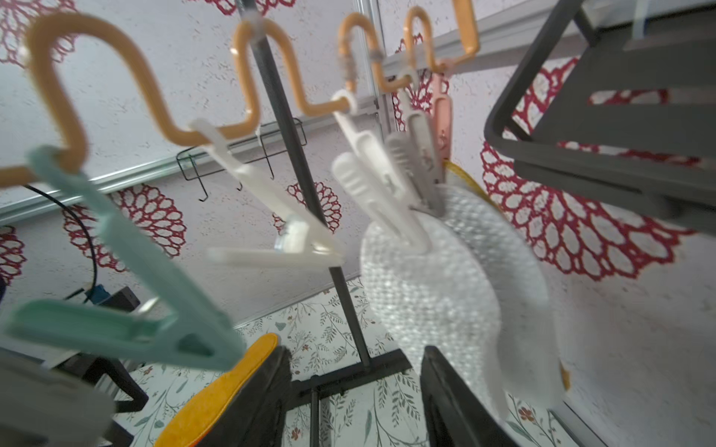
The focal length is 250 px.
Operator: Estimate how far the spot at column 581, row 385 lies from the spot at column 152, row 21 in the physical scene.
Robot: 33 in.
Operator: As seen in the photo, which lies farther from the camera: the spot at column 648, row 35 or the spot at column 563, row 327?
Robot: The spot at column 563, row 327.
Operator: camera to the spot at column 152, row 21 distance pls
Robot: 17 in.
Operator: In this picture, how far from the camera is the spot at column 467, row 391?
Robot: 3 in.
